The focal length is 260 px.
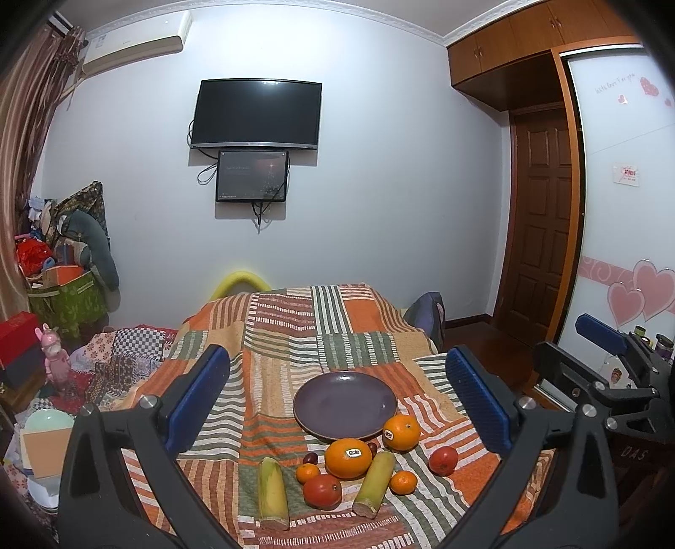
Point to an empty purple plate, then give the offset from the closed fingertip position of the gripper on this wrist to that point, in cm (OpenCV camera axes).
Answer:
(345, 405), offset (1.4, 22.0, 32.0)

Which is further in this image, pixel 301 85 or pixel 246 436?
pixel 301 85

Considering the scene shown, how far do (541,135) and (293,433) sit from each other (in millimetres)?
2449

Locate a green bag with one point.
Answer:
(68,300)

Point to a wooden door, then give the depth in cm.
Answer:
[544, 236], 155.4 cm

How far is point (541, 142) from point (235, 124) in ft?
7.376

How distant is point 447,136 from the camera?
163.1 centimetres

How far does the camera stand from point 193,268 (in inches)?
53.59

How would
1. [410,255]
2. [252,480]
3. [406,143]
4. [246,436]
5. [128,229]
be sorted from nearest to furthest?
[252,480] < [246,436] < [128,229] < [406,143] < [410,255]

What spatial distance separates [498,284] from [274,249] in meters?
1.934

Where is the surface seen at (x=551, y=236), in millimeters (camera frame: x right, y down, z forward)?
(1639, -279, 1489)

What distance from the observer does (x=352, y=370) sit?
58.8 centimetres

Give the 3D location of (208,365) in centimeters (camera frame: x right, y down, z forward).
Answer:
(-5.4, 3.9, 9.4)

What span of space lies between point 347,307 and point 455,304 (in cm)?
154.2

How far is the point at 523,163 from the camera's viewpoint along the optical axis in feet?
5.436

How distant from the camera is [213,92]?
3.505ft

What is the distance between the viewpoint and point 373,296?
0.942 meters

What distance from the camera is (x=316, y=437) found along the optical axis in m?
0.369

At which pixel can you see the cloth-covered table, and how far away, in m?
[295,333], 0.698 m

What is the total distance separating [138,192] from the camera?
1.135 m
